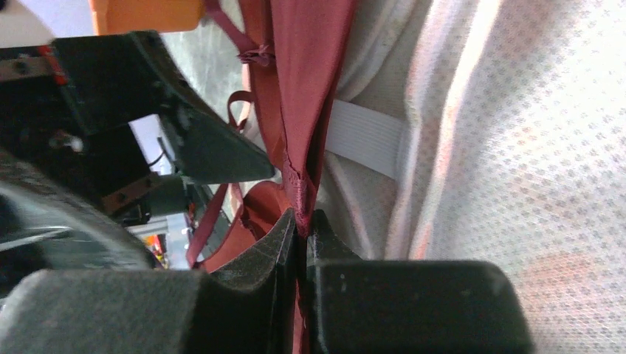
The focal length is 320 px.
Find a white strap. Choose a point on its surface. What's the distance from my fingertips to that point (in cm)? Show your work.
Where the fingertips would meet: at (306, 216), depth ≈ 14.9 cm
White strap: at (364, 136), depth ≈ 15.8 cm
Ahead = object depth - fingertip depth = 15.8 - 14.9 = 0.9 cm
Right of the fingertips ≈ 2.8 cm
Down from the fingertips ≈ -3.8 cm
Straight-line distance = √(ahead² + right² + down²) = √(0.9² + 2.8² + (-3.8)²) = 4.8 cm
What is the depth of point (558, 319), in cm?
9.7
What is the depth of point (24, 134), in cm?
15.9
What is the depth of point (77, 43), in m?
0.172
